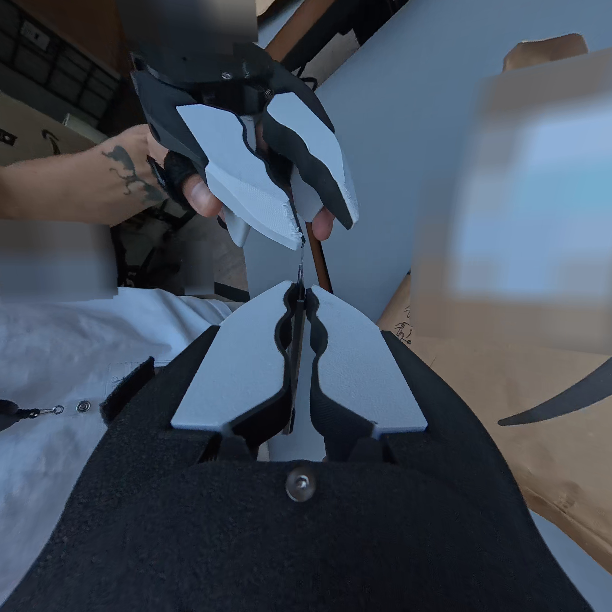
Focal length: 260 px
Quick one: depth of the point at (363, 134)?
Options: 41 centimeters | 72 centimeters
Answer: 41 centimeters
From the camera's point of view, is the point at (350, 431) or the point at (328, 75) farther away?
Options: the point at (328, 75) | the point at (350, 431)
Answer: the point at (328, 75)
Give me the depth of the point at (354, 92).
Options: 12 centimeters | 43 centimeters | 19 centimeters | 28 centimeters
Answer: 43 centimeters
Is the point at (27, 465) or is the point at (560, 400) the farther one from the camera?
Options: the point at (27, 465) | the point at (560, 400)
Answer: the point at (27, 465)
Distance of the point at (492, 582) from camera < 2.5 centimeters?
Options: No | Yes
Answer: No
